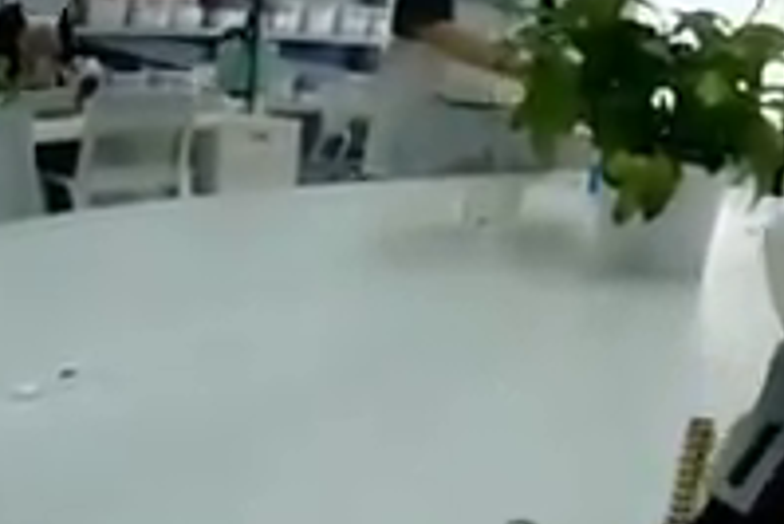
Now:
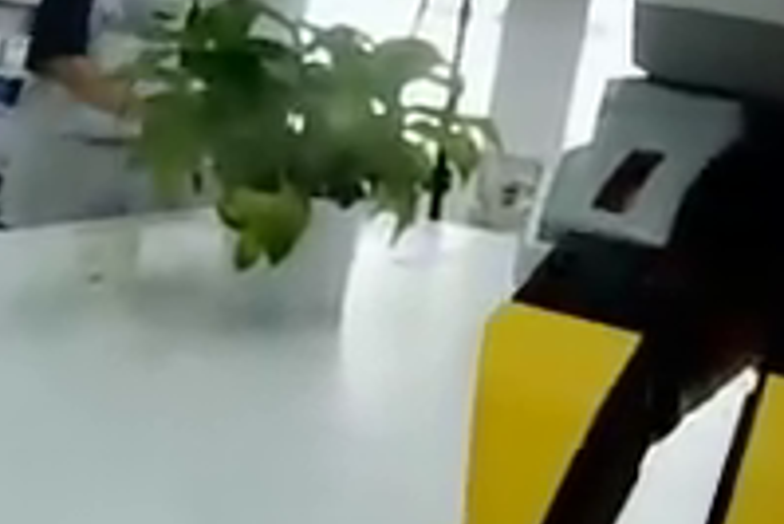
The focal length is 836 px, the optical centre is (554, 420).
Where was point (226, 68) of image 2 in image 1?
[601, 44]
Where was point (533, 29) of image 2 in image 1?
out of view
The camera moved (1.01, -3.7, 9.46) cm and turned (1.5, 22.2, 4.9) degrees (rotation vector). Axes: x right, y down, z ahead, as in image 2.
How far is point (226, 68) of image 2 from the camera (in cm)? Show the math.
Match in image 1: (601, 44)
Lens distortion: too large to triangulate
Depth ≈ 70.9 cm
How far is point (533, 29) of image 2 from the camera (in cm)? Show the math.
Match in image 1: out of view, so can't triangulate
Depth ≈ 500.8 cm
